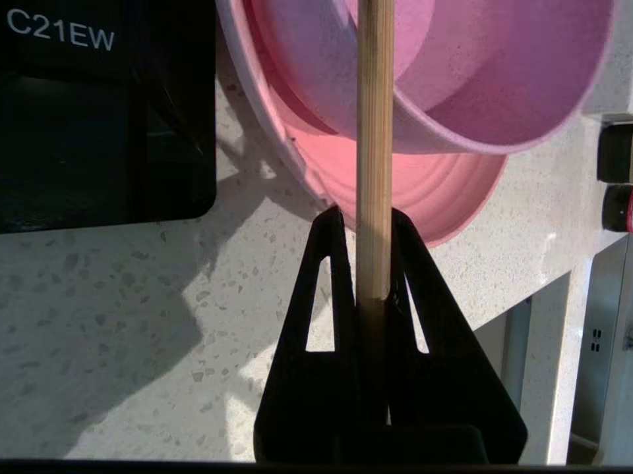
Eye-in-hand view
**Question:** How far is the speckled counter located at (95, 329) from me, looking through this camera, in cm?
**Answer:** about 11.8 centimeters

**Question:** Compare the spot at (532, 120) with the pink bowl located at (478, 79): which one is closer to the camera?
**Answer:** the spot at (532, 120)

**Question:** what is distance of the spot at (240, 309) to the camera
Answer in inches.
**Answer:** about 6.0 inches

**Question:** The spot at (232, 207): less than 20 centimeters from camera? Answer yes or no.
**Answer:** yes

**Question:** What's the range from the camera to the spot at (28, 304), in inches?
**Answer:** about 4.2 inches

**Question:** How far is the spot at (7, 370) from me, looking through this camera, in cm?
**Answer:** about 10.4 centimeters

